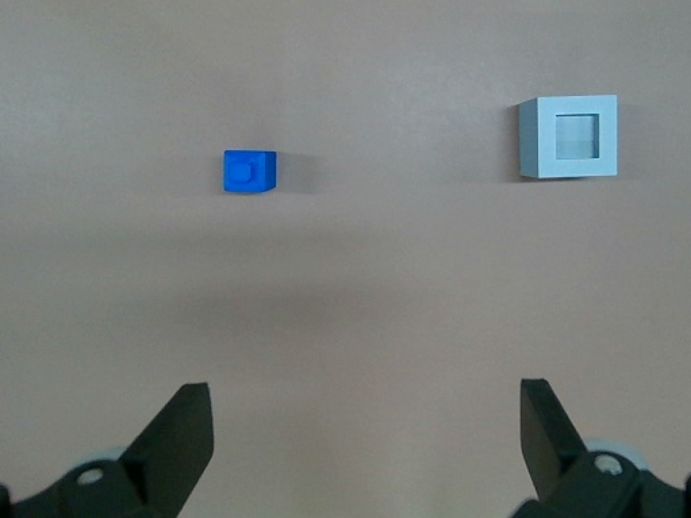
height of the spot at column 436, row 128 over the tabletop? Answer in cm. About 0.0 cm
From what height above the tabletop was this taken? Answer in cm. About 65.5 cm
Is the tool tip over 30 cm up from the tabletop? Yes
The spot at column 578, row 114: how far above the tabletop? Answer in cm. About 8.0 cm
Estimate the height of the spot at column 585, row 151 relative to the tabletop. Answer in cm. About 7.8 cm
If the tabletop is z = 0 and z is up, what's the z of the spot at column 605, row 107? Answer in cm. About 8.0 cm
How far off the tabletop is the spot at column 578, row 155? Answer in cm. About 7.8 cm
